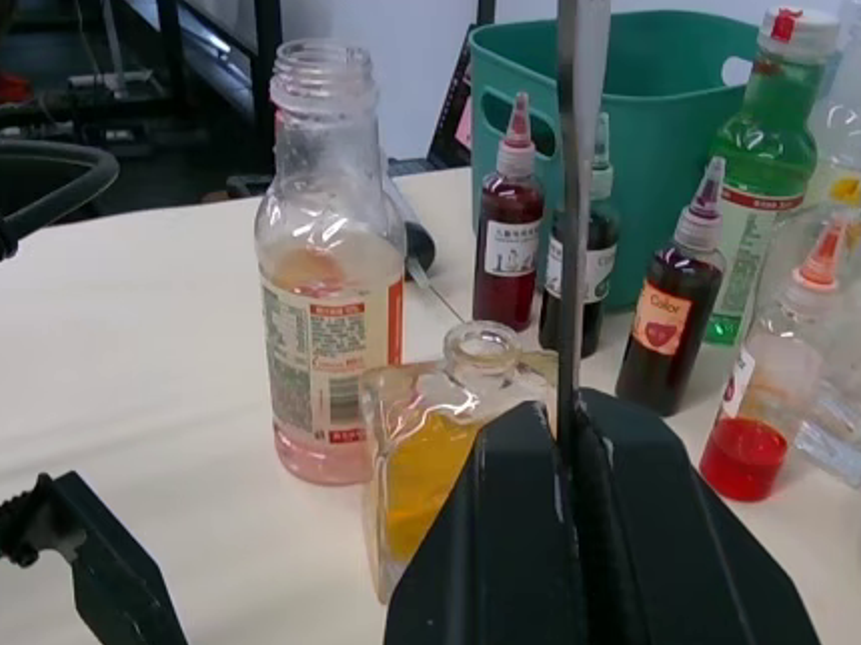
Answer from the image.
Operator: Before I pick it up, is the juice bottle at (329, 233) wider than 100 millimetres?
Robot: No
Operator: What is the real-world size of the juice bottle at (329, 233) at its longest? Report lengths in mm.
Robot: 192 millimetres
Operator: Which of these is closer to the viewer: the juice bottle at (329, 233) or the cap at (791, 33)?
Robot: The juice bottle
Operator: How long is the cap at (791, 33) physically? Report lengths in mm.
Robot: 38 millimetres
